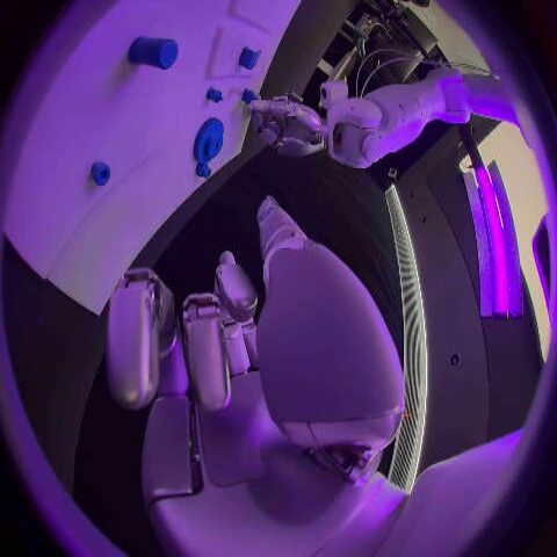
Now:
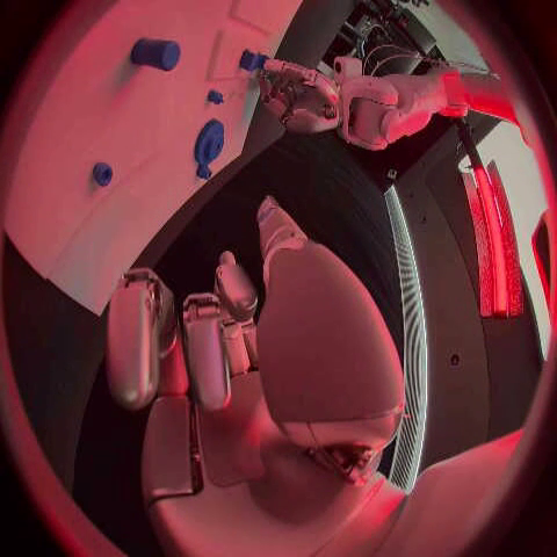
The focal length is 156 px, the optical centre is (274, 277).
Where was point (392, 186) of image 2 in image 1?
[393, 185]
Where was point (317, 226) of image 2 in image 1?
[317, 226]
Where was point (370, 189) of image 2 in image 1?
[370, 189]
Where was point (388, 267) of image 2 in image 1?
[388, 267]
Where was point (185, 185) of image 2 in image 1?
[184, 183]
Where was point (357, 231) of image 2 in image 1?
[358, 231]
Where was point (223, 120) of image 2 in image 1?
[222, 118]
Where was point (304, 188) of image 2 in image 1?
[304, 188]
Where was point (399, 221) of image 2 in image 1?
[399, 220]
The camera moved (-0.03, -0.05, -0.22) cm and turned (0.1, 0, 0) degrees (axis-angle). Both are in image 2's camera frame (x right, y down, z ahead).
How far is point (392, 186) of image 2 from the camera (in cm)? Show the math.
In image 1: (393, 185)
Lens distortion: too large to triangulate
Depth by eye ≈ 177.3 cm
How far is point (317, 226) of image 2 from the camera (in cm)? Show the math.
In image 1: (317, 226)
Lens distortion: too large to triangulate
Depth by eye ≈ 96.9 cm
